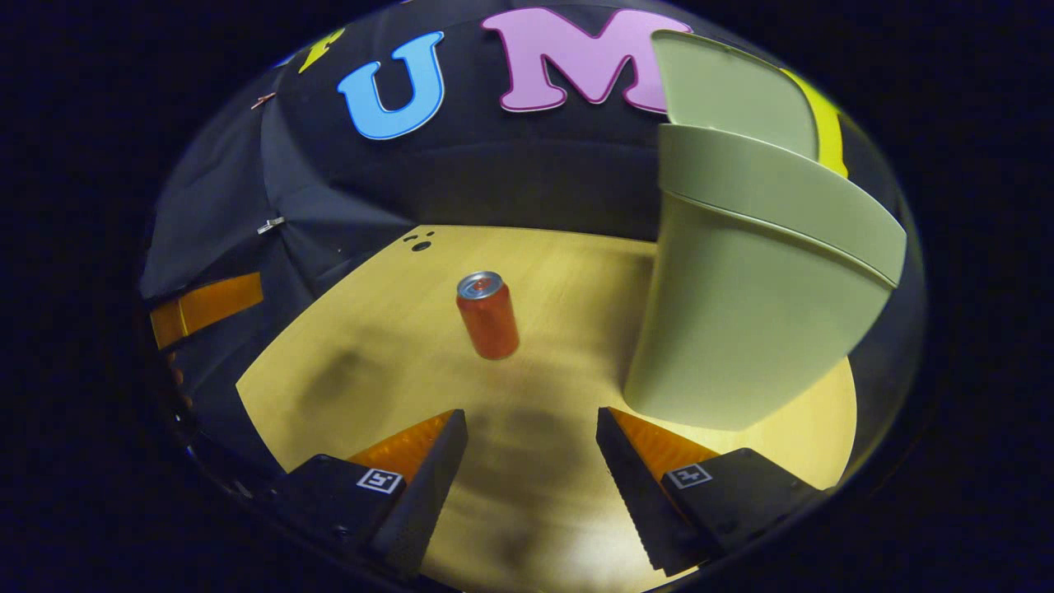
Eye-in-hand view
Q1. Ignore everything else; how wide is the can? Use centimeters.
A1. 5.8 cm

Q2. What distance is the bin from the camera at? Use centimeters.
A2. 11.8 cm

